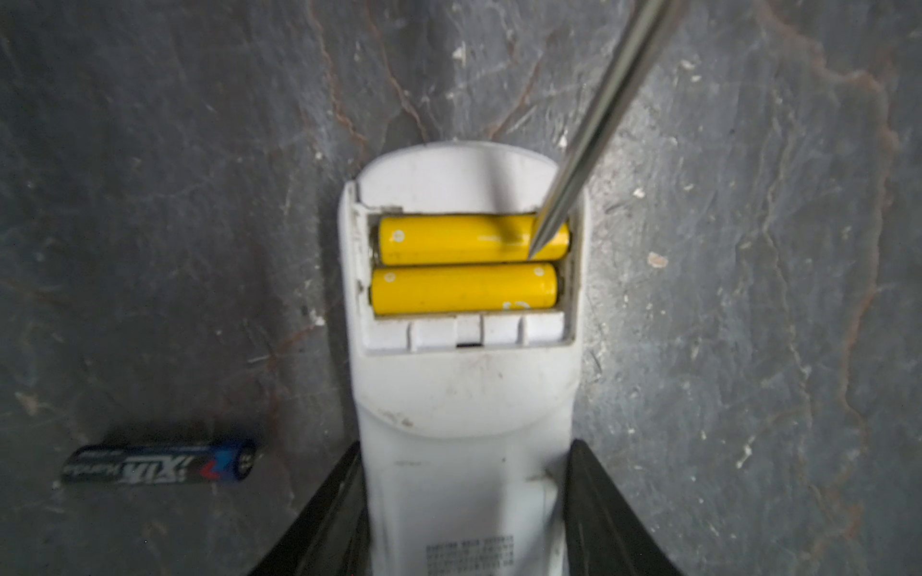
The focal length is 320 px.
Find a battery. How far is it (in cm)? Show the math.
Position in the image: (472, 238)
Edges: (456, 215), (457, 263)
Size in the image = sqrt((457 - 456)^2 + (263 - 215)^2) = 48 px
Real size ≈ 1.0 cm
Distance = focal length * real size / size in the image = 320 * 1.0 / 48 = 6.7 cm
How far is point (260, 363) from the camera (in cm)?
9.0
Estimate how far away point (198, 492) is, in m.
0.096
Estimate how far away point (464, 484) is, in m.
0.080
